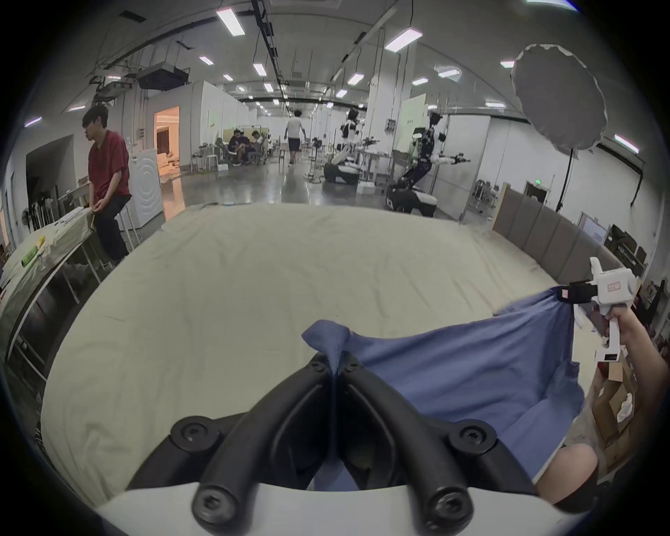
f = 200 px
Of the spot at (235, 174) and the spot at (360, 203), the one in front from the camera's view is the spot at (360, 203).
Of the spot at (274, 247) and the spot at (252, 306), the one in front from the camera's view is the spot at (252, 306).
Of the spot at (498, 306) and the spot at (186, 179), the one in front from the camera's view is the spot at (498, 306).
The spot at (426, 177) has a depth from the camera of 3.34 m.
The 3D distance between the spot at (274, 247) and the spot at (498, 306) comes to 0.67 m.
